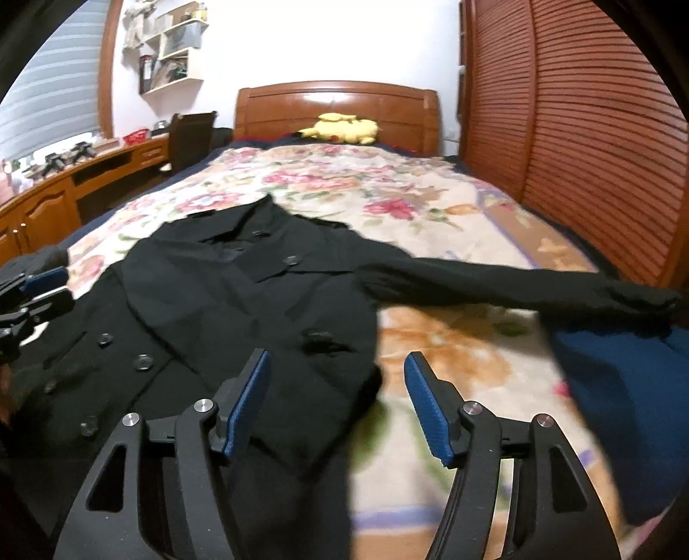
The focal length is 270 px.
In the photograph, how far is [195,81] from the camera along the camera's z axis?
140.8 cm

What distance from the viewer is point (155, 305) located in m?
0.28

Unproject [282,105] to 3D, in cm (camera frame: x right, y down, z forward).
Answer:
(-37.7, -128.5, 154.4)

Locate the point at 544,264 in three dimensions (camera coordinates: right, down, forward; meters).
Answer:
(0.366, -0.038, 0.358)

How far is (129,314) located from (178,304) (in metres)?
0.08

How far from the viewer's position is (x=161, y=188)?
35.44 inches

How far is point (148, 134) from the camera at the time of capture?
1.41 m

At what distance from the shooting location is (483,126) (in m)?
1.04

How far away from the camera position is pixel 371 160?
1.24 metres

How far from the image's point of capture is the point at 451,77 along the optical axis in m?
1.35

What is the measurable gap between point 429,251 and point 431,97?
169.4cm

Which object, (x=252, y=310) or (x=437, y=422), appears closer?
(x=437, y=422)

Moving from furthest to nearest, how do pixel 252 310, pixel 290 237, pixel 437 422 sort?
pixel 290 237, pixel 252 310, pixel 437 422

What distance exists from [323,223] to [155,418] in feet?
1.31

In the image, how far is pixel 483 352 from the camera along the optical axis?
25.1cm

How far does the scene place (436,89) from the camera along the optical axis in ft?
4.67

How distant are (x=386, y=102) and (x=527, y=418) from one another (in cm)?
191.0

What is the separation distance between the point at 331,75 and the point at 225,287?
1.90 metres

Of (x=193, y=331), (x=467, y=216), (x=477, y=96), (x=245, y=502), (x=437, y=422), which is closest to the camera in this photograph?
(x=437, y=422)

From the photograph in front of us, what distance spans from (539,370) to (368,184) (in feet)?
2.50

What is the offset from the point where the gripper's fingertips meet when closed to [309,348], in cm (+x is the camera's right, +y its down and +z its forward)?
(-2.3, 1.6, 9.0)

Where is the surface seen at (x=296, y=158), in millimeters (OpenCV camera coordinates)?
(-203, -674, 1283)

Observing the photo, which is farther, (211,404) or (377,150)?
(377,150)

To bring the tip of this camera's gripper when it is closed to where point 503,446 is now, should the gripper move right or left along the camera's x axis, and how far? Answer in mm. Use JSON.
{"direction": "right", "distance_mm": 49}

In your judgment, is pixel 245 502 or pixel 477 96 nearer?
pixel 245 502

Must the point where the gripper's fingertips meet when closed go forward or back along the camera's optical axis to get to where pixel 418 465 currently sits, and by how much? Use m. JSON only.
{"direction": "forward", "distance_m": 0.022}

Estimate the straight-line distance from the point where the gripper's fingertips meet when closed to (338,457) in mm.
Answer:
76
